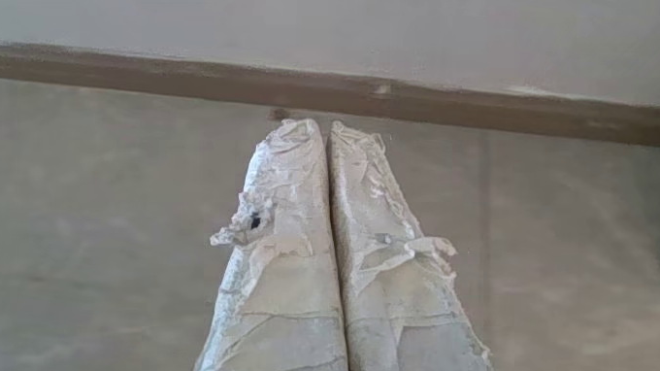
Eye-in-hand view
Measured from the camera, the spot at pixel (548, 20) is 27.5 in away.
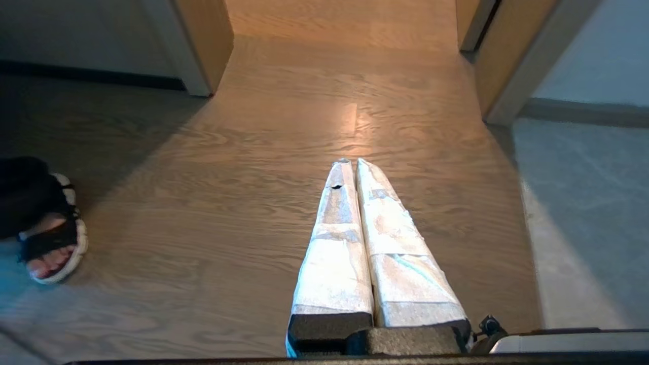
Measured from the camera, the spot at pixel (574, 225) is 30.5 in away.
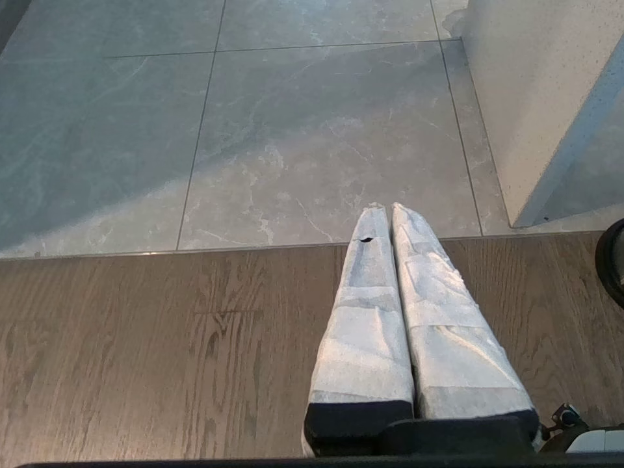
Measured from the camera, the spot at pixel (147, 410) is 28.4 in away.
